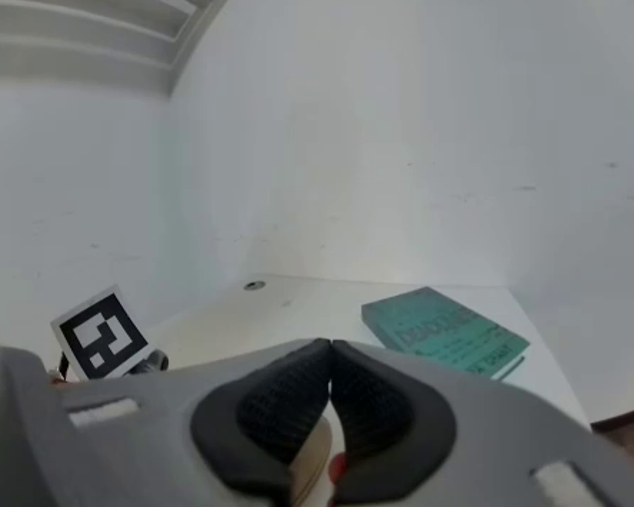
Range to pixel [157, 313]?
Roughly 35.0 in.
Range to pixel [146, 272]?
Roughly 33.1 in.
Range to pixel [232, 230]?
Roughly 31.1 in.
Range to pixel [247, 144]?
Roughly 25.9 in.
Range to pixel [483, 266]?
Roughly 17.8 in.
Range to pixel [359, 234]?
Roughly 22.7 in.
